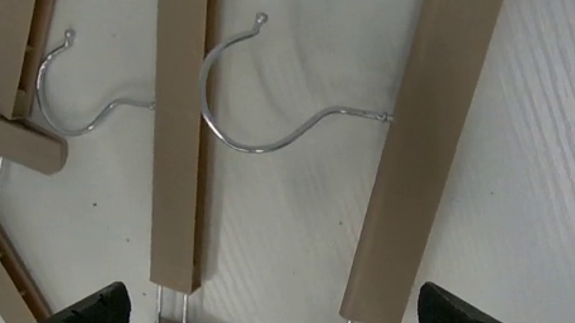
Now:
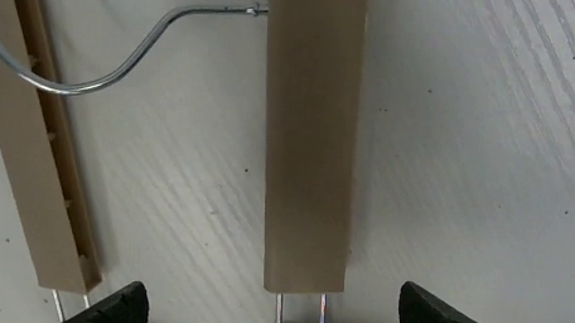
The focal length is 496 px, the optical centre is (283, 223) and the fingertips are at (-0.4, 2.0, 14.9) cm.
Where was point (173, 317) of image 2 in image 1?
out of view
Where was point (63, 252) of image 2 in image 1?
[181, 258]
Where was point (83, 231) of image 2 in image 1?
[199, 245]
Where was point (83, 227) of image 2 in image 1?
[200, 243]
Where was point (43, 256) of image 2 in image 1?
[161, 258]
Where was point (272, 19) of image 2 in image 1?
[394, 126]
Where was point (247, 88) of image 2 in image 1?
[361, 169]
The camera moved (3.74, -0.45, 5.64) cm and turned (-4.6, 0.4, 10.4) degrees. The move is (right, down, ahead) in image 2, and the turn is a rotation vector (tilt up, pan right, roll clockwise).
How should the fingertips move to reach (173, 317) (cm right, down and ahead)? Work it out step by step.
In image 1: out of view, so can't triangulate
Depth ≈ 21.9 cm
Right of the camera = (x - centre x) * depth / focal length = (173 - 283) * 21.9 / 496 = -4.9 cm
Down from the camera = (y - centre y) * depth / focal length = (317 - 223) * 21.9 / 496 = 4.2 cm
Offset = (right, down, depth) - fingertips = (-4.9, 4.2, 21.9) - (-0.4, 2.0, 14.9) = (-4.5, 2.2, 7.0) cm
Between the fingers? no
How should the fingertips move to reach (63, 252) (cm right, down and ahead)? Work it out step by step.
In image 1: (181, 258)
Lens distortion: small
With the camera's turn undone = (181, 258) rotated by (4.6, -0.4, -10.4) degrees = (182, 236)
Disparity in x = 182 - 63 = 119 px
Pixels from centre = 182 - 283 = -101 px
Depth = (focal length * move right - pixels from centre * move ahead) / disparity = (496 * 3.74 - (-101) * 5.64) / 119 = (1855.04 - (-569.64)) / 119 = 2424.68 / 119 = 20.4 cm
Right of the camera = (x - centre x) * depth / focal length = (63 - 283) * 20.4 / 496 = -9.0 cm
Down from the camera = (y - centre y) * depth / focal length = (252 - 223) * 20.4 / 496 = 1.2 cm
Offset = (right, down, depth) - fingertips = (-9.0, 1.2, 20.4) - (-0.4, 2.0, 14.9) = (-8.6, -0.8, 5.5) cm
Between the fingers? no
